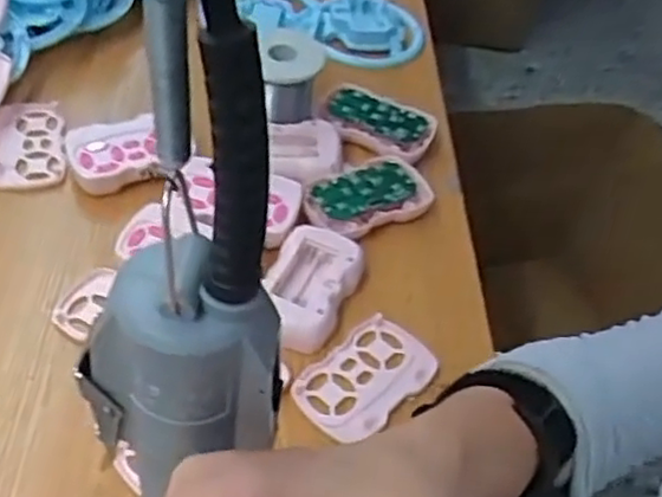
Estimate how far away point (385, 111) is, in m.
0.601
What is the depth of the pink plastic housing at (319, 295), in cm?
49.5
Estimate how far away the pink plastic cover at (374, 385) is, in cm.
46.6
